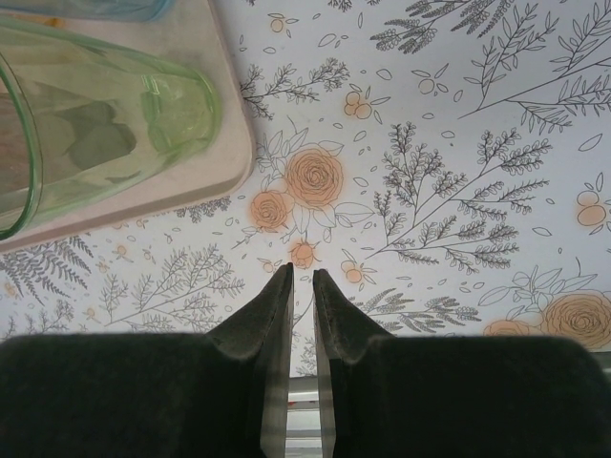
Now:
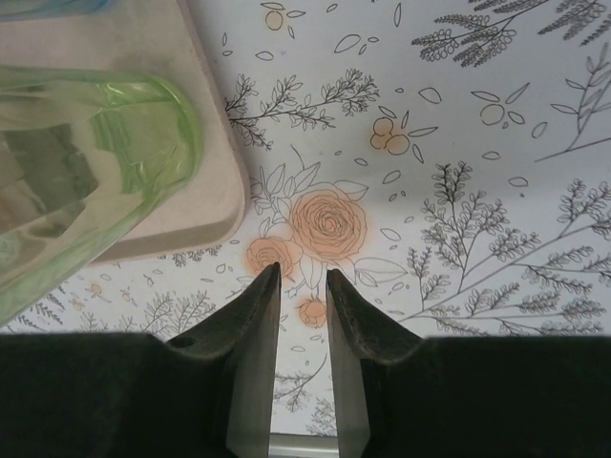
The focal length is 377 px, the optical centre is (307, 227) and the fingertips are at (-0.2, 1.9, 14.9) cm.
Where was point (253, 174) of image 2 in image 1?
[258, 139]
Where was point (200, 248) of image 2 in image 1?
[212, 203]
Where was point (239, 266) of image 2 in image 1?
[244, 218]
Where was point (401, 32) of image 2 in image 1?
[363, 32]
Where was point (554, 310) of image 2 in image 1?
[483, 236]
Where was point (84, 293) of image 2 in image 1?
[110, 255]
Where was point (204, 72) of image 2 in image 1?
[227, 62]
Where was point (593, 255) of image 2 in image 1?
[504, 188]
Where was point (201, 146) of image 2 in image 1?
[220, 119]
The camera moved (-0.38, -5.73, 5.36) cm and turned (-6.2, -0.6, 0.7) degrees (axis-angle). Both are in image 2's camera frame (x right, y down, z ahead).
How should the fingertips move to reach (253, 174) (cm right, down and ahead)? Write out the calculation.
Same point in image 1: (258, 139)
Lens distortion: small
Without the rotation = (258, 139) rotated by (6.2, 0.6, -0.7) degrees = (259, 95)
Shift in y = 95 - 174 = -79 px
Pixels from centre = 95 - 227 = -132 px
Depth = (focal length · move down - pixels from centre · move ahead) / shift = (377 · (-5.73) - (-132) · 5.36) / (-79) = (-2160.21 - (-707.52)) / (-79) = -1452.69 / (-79) = 18.4 cm
Right of the camera = (x - centre x) · depth / focal length = (253 - 307) · 18.4 / 377 = -2.6 cm
Down from the camera = (y - centre y) · depth / focal length = (174 - 227) · 18.4 / 377 = -2.6 cm
From the fingertips = (right, down, depth) - fingertips = (-2.6, -2.6, 18.4) - (-0.2, 1.9, 14.9) = (-2.4, -4.5, 3.5) cm
If I closed now, would that point be between the fingertips? no
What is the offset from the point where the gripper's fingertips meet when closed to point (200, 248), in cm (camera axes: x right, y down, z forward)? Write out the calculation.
Same point in image 1: (212, 203)
Lens distortion: small
Without the rotation = (212, 203) rotated by (6.2, 0.6, -0.7) degrees = (214, 163)
Shift in y = 163 - 248 = -85 px
Pixels from centre = 163 - 227 = -64 px
Depth = (focal length · move down - pixels from centre · move ahead) / shift = (377 · (-5.73) - (-64) · 5.36) / (-85) = (-2160.21 - (-343.04)) / (-85) = -1817.17 / (-85) = 21.4 cm
Right of the camera = (x - centre x) · depth / focal length = (200 - 307) · 21.4 / 377 = -6.1 cm
Down from the camera = (y - centre y) · depth / focal length = (248 - 227) · 21.4 / 377 = 1.2 cm
From the fingertips = (right, down, depth) - fingertips = (-6.1, 1.2, 21.4) - (-0.2, 1.9, 14.9) = (-5.9, -0.7, 6.5) cm
If I closed now, would that point be between the fingertips? no
